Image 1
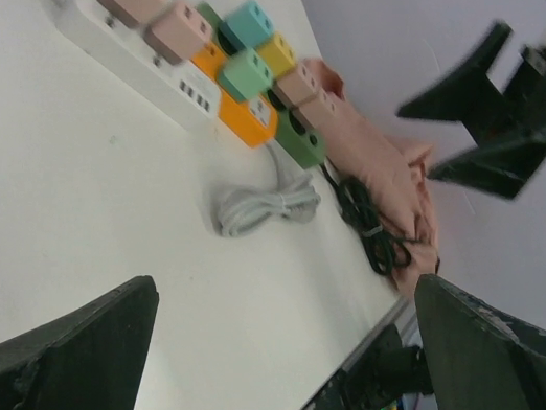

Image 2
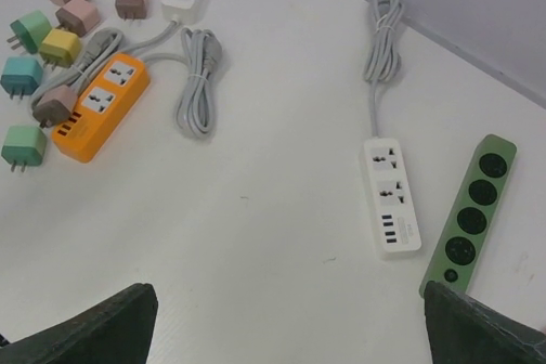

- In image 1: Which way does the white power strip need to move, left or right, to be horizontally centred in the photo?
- right
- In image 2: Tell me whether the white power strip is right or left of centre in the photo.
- right
